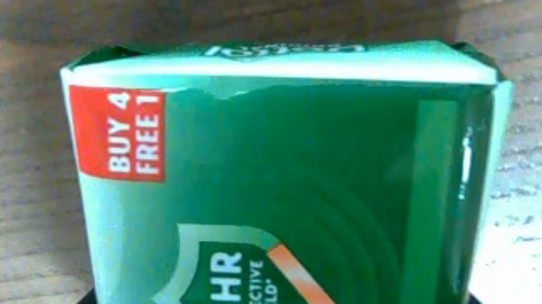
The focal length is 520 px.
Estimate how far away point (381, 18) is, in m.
0.083
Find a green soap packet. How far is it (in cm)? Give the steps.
Position in the image: (285, 161)
Edge pixels: (89, 229), (477, 224)
Span in pixels = √((477 − 89)² + (229 − 224)²) = 388 px
Real span ≈ 4.8 cm
Distance from the camera = focal length × real span / span in pixels = 520 × 4.8 / 388 = 6.4 cm
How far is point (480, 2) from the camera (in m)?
0.081
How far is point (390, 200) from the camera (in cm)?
6.2
